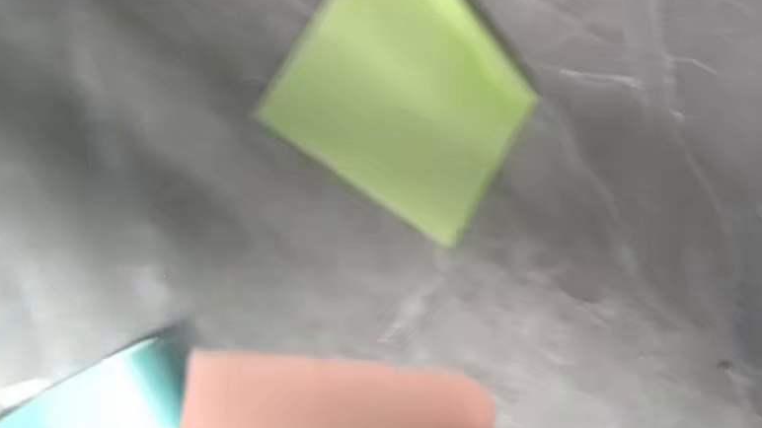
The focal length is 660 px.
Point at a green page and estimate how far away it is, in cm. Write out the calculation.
Location: (396, 95)
Opposite edges: (315, 15), (509, 147)
Size in pixels = √((509 − 315)² + (147 − 15)²) = 235 px
Real size ≈ 7.6 cm
Distance = focal length × real size / size in pixels = 660 × 7.6 / 235 = 21.3 cm
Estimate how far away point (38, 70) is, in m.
0.196
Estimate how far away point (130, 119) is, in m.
0.201
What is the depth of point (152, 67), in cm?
20.3
